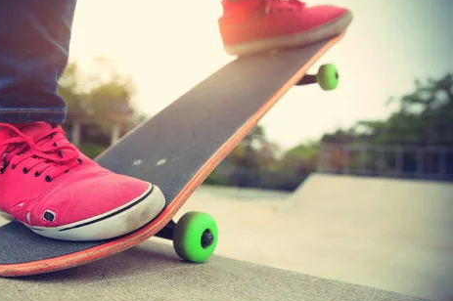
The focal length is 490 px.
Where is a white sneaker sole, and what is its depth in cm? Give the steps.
Position in the image: (108, 219)
Opposite edges: (4, 217), (164, 205)
Span in the image = sqrt((164 - 4)^2 + (217 - 205)^2) = 160 px
True span: about 18.8 cm
Distance from the camera = focal length * true span / span in the image = 490 * 18.8 / 160 = 57.6 cm
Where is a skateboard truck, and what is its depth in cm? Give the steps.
Position in the image: (322, 77)
Opposite edges: (296, 83), (338, 74)
Span in the image = sqrt((338 - 296)^2 + (83 - 74)^2) = 43 px
True span: about 7.9 cm
Distance from the camera = focal length * true span / span in the image = 490 * 7.9 / 43 = 90.0 cm
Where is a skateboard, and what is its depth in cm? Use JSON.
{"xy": [169, 162], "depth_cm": 76.0}
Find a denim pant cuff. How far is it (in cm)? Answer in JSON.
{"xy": [22, 114], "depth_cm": 64.7}
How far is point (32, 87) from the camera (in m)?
0.647
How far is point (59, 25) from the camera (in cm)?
65.4
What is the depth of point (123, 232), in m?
0.576
